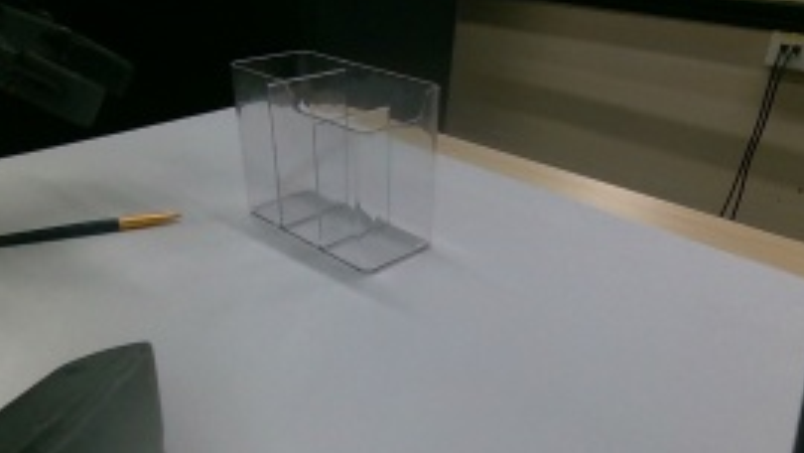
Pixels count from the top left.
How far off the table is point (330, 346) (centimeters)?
0.0

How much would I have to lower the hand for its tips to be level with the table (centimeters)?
11.9

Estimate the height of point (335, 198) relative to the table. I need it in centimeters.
3.9

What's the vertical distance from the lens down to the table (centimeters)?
18.8

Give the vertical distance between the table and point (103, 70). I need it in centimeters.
8.5

